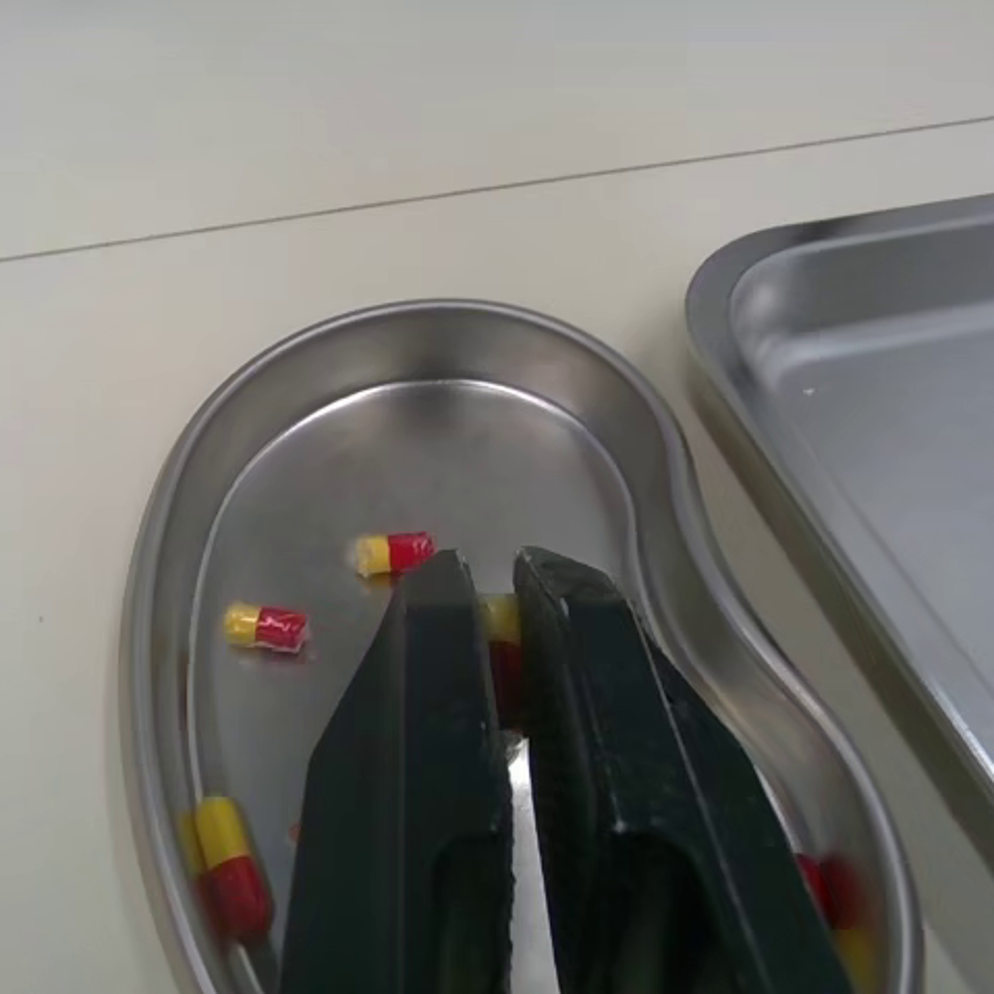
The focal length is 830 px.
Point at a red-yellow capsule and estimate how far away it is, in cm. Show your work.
Pixel: (235, 891)
Endpoints: (204, 800), (251, 940)
Size in the image = √((251 - 204)² + (940 - 800)²) = 148 px
Actual size ≈ 2.3 cm
Distance = focal length × actual size / size in the image = 830 × 2.3 / 148 = 12.9 cm
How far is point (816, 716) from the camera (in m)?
0.14
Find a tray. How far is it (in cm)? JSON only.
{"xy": [484, 426], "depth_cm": 19.7}
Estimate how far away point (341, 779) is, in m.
0.07
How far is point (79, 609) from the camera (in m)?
0.17
